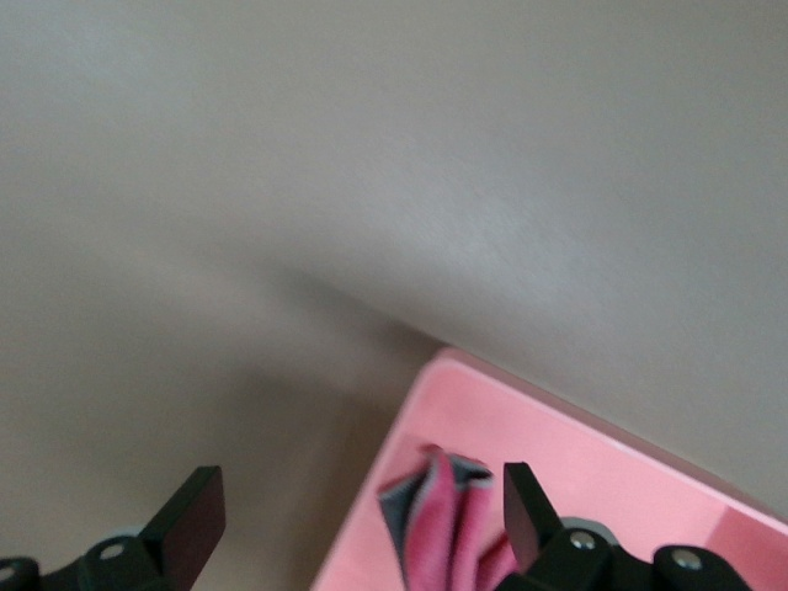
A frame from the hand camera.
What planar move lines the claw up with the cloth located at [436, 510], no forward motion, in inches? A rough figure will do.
1 inch to the right; 4 inches down
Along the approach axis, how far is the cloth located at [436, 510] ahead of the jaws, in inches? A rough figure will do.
5 inches
